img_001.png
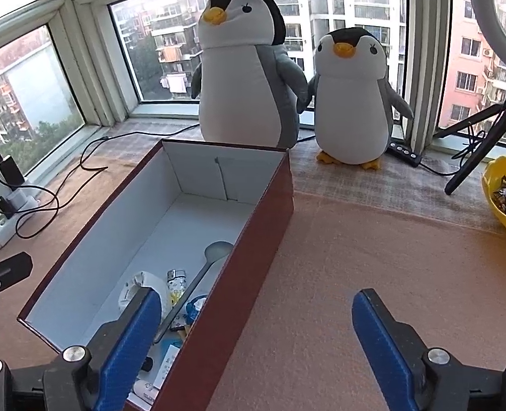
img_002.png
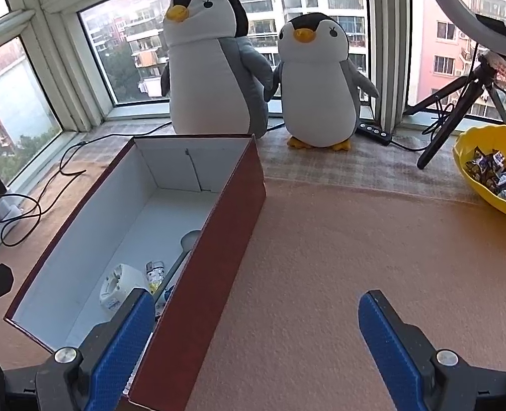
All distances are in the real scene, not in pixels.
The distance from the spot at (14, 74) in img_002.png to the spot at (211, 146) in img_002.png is 593 mm.
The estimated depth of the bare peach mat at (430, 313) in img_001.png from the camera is 284 mm.
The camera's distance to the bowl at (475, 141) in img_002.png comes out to 390 mm.
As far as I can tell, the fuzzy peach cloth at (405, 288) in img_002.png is 299 mm from the camera.
